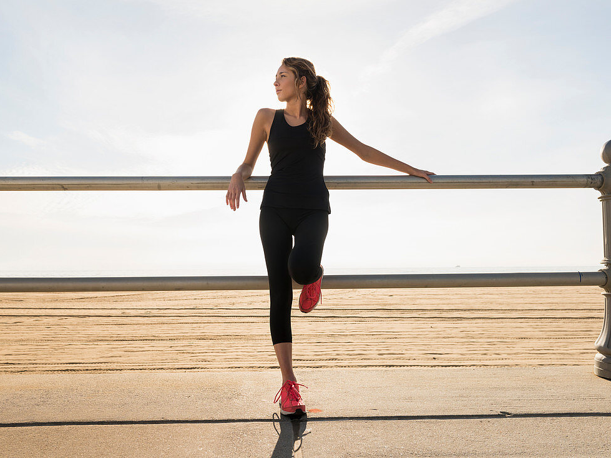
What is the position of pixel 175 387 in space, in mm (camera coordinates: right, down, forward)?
(-665, 808, 2229)

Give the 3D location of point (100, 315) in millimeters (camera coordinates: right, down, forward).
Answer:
(-3107, 1305, 6597)

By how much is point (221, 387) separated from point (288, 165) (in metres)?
1.19

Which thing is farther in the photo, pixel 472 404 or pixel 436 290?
pixel 436 290

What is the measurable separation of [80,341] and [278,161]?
10.9 feet

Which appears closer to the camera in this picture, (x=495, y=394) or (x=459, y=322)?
(x=495, y=394)

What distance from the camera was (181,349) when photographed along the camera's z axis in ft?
13.0

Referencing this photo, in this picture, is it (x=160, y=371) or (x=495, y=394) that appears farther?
(x=160, y=371)

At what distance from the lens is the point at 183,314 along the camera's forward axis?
6.54m

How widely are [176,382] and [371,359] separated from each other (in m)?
1.73

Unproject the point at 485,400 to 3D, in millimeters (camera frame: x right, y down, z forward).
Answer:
(824, 785, 2036)

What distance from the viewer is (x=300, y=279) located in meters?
2.10

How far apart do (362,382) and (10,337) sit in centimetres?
417

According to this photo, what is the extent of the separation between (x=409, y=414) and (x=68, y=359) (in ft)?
9.37

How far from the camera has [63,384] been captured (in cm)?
229

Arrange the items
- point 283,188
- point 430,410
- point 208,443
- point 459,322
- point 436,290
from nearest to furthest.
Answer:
point 208,443 → point 430,410 → point 283,188 → point 459,322 → point 436,290

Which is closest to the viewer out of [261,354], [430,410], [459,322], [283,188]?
[430,410]

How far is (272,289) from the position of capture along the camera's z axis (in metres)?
2.19

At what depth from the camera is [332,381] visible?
2.35 m

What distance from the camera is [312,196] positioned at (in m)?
2.27

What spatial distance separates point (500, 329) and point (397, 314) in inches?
64.2

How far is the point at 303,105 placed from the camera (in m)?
2.52

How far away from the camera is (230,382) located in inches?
91.0
